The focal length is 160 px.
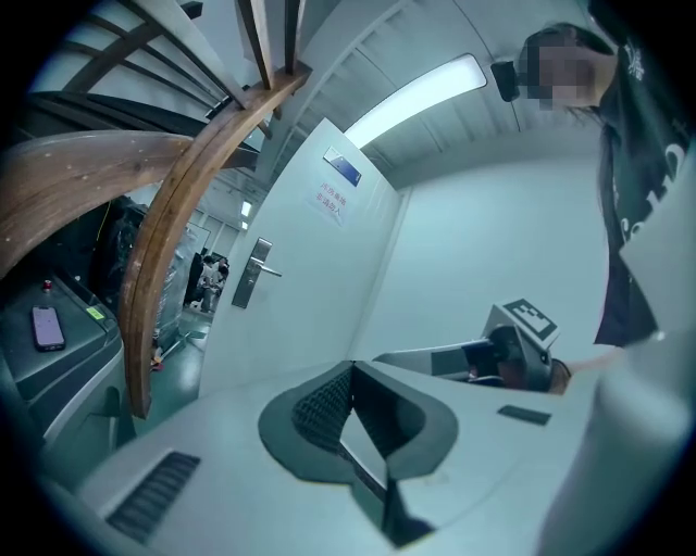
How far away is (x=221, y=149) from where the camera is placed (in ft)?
1.719

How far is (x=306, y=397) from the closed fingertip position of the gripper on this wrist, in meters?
0.055

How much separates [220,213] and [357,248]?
16.006 feet

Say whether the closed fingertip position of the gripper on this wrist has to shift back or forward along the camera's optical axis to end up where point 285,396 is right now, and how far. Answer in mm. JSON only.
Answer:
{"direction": "back", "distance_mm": 50}

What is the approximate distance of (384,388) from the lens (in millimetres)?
73

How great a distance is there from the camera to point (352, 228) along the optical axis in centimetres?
106.2

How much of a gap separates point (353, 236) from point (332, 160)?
513 millimetres

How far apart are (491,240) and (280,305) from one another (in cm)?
126.4

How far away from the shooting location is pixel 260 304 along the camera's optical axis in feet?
2.514

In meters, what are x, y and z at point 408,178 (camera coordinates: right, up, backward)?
(0.569, 0.979, -1.402)

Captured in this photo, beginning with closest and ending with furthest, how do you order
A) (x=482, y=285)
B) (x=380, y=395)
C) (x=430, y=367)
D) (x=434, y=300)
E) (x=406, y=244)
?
1. (x=380, y=395)
2. (x=430, y=367)
3. (x=482, y=285)
4. (x=434, y=300)
5. (x=406, y=244)

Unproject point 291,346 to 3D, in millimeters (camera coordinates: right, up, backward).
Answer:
(-340, -402, -896)

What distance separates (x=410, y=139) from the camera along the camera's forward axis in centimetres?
124.2

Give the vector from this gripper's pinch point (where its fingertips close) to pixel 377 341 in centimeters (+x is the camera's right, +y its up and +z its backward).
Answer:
(18.5, -37.8, -96.6)

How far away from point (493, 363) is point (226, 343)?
0.961m

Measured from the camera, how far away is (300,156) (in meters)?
0.771

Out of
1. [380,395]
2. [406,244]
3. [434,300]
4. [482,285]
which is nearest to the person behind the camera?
[380,395]

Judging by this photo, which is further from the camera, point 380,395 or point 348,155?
point 348,155

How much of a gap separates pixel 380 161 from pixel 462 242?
135.3cm

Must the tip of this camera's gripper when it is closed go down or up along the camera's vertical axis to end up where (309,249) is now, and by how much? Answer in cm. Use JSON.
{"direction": "up", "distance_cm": 22.0}

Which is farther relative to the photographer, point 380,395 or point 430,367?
point 430,367

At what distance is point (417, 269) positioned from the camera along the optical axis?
1.062 metres

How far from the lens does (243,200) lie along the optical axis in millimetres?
3341

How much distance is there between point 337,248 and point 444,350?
939 millimetres

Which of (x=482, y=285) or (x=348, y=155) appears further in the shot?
(x=348, y=155)

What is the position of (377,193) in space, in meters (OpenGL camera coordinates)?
(0.215, 0.654, -1.166)

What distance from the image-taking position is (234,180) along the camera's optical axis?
2.773 m
